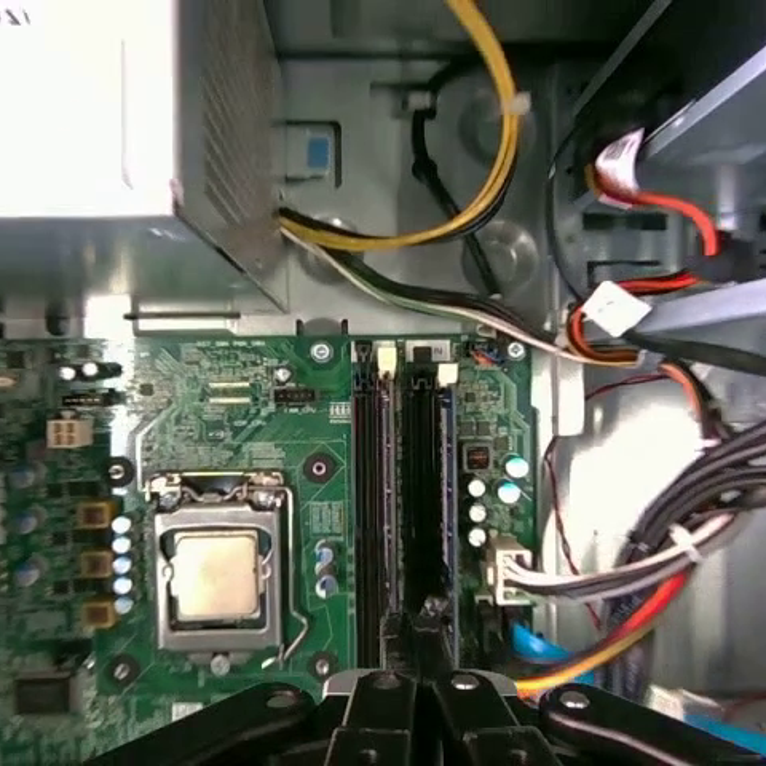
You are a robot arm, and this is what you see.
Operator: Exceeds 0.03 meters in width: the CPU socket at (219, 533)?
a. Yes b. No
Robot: a.
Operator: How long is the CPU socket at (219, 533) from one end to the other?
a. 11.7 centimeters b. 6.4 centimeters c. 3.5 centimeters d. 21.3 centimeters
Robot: b.
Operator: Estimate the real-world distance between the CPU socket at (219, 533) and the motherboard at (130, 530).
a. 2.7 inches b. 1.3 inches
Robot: b.
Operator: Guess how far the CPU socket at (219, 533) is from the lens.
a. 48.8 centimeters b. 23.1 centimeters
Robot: b.
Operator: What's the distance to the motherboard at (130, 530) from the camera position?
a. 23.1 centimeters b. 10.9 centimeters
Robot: a.
